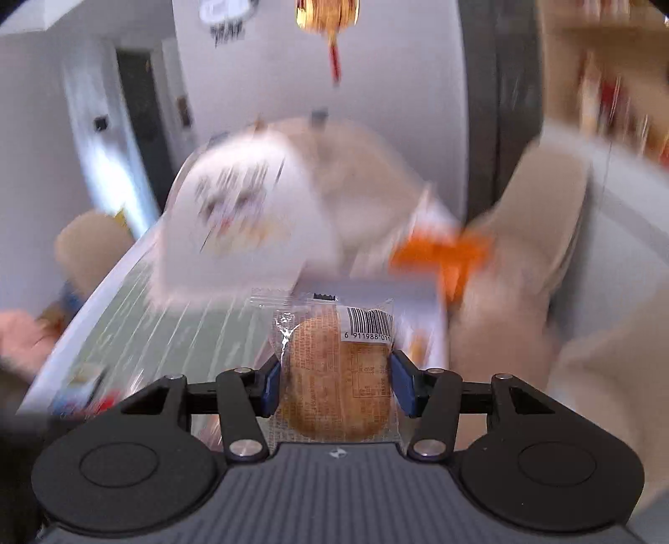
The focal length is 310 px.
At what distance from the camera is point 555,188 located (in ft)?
2.92

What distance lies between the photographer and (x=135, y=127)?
2.62 meters

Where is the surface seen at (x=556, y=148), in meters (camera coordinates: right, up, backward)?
(0.824, 0.502, -0.881)

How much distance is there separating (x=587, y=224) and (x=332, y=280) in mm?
1014

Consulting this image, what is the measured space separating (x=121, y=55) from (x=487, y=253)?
154.94 inches

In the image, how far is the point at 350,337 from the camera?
5.03 inches

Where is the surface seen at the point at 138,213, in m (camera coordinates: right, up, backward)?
(-2.082, 0.717, -2.726)

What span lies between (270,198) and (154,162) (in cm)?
353.9

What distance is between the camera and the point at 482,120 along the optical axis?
1.55 metres

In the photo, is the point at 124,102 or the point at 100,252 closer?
the point at 100,252

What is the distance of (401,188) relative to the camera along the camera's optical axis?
71.5cm

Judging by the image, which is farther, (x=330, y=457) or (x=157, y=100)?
(x=157, y=100)

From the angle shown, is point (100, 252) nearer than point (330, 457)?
No

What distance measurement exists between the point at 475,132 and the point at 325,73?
39.83 inches

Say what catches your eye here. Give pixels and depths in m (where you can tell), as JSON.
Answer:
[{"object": "orange packet", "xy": [451, 255], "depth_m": 0.416}, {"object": "clear-wrapped round biscuit pack", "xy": [336, 373]}, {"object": "pale storage box", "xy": [422, 293], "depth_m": 0.431}]

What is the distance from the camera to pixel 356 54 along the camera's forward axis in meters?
1.55

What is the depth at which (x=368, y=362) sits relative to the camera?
121 millimetres

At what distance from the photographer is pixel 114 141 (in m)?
2.25
